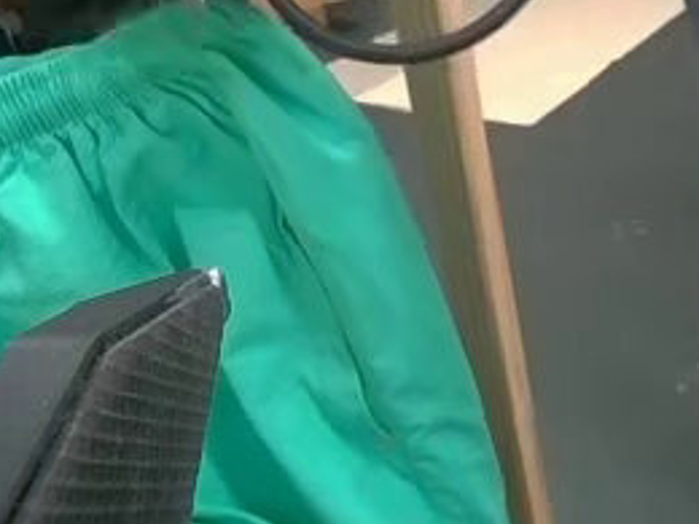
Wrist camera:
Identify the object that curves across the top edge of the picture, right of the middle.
It is a black, curved, cable-like or hoop-like object.
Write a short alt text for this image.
A dark gripper finger in front of a green garment with a gathered waistband, beside a wooden post and a grey surface.
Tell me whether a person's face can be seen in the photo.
No, there is no face visible in the photo.
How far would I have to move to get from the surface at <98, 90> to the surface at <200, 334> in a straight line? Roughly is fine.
31 cm
